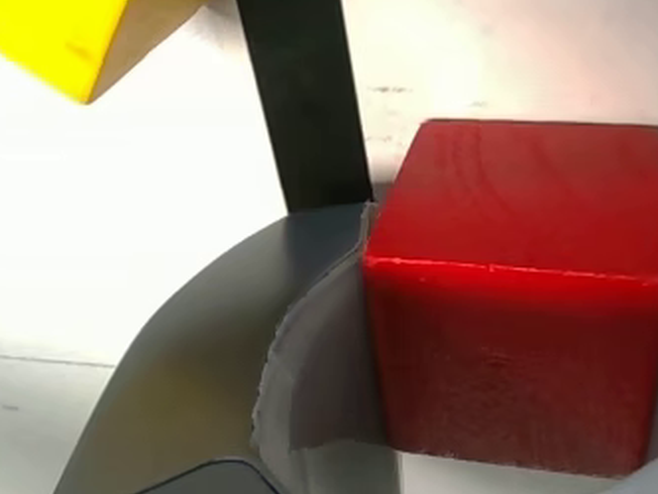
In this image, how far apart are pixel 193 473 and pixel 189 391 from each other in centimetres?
1.2

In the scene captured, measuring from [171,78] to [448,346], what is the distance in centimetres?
7.4

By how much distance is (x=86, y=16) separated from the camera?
0.308ft

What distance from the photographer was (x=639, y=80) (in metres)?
0.120

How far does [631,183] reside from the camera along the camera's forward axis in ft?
0.355

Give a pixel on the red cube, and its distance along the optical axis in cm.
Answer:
(520, 284), 9.7 cm

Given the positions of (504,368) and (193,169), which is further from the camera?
(193,169)

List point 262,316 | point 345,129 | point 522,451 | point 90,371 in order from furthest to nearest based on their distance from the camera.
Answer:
point 90,371
point 345,129
point 522,451
point 262,316

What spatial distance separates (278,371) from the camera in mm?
87

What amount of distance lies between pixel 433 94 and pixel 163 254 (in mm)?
73

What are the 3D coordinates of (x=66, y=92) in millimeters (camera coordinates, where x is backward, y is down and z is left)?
(-101, -19, 33)

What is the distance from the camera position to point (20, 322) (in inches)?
7.89

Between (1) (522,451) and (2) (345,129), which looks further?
(2) (345,129)

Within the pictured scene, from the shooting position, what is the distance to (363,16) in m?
0.127

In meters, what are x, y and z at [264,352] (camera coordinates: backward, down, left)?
(-0.088, 0.012, 0.007)

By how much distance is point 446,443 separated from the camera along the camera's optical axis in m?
0.118

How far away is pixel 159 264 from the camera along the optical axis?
0.571 ft

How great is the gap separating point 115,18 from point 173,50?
49 millimetres
